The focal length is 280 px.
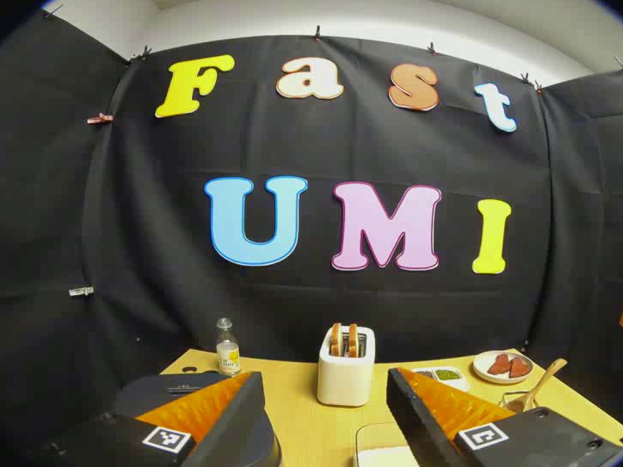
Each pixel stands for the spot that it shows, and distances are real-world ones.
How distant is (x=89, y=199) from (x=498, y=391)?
150.4 cm

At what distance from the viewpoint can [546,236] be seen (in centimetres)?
75.7

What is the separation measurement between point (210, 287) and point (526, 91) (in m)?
1.60

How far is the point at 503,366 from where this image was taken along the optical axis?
22.54 inches

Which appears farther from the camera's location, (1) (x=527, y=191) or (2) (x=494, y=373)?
(1) (x=527, y=191)

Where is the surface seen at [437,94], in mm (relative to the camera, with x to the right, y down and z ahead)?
(452, -590, 811)

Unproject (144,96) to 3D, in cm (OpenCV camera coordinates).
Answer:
(-69.6, -65.6, 85.2)

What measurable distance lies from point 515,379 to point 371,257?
0.62 metres

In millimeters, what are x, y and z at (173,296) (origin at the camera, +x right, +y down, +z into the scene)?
(-470, 234, 826)

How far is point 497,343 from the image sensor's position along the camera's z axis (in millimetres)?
756

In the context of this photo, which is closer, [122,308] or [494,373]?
[494,373]

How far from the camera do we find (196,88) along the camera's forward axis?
0.85m

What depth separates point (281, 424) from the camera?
1.494 feet

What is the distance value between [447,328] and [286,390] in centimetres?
55.7

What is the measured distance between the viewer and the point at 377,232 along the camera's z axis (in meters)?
0.82

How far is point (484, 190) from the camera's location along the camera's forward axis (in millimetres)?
789

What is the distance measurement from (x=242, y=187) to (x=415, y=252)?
0.59 metres

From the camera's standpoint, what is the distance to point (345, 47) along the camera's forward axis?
833 mm

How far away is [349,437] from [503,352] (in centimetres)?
59.8

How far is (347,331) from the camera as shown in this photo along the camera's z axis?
63.5 centimetres

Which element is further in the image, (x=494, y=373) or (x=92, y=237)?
(x=92, y=237)
